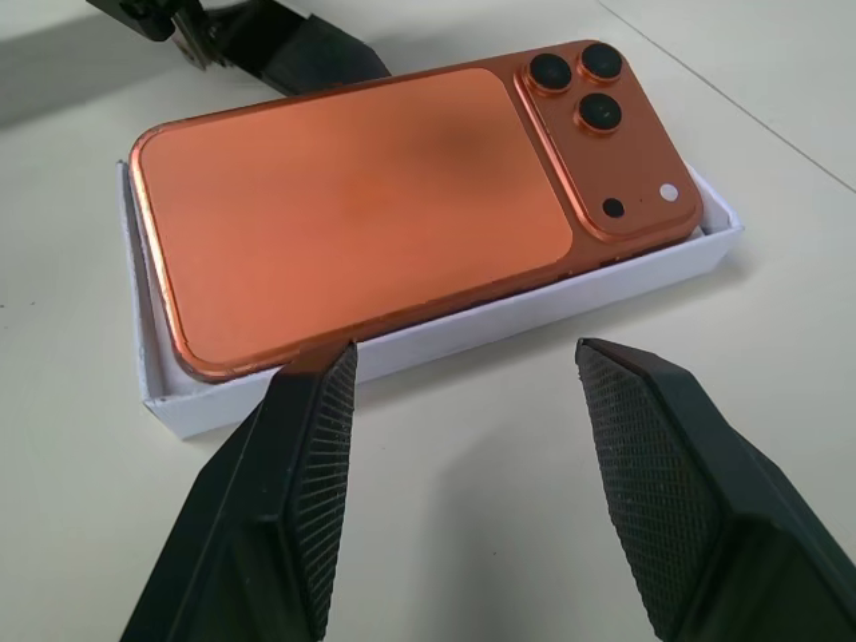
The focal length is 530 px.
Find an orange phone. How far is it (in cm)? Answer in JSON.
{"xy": [361, 213], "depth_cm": 14.7}
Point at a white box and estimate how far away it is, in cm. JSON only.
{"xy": [191, 407], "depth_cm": 12.8}
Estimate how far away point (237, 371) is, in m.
0.128
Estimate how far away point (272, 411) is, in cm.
7.0
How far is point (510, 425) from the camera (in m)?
0.141
